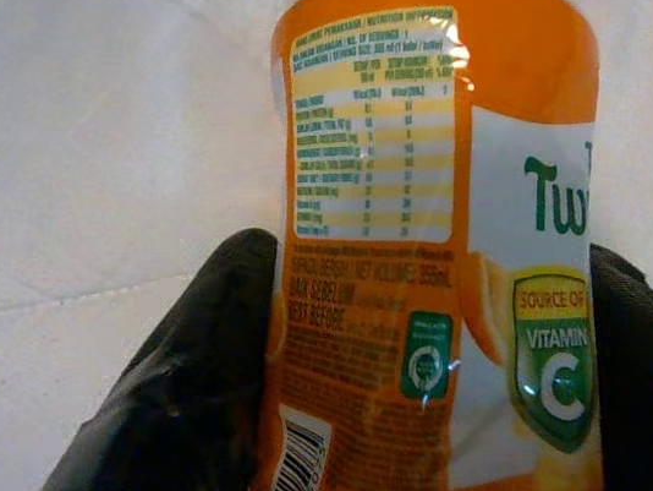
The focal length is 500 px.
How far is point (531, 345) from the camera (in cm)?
6.2
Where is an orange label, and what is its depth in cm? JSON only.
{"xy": [393, 311], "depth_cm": 6.2}
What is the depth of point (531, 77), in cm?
6.6
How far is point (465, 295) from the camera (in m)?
0.062
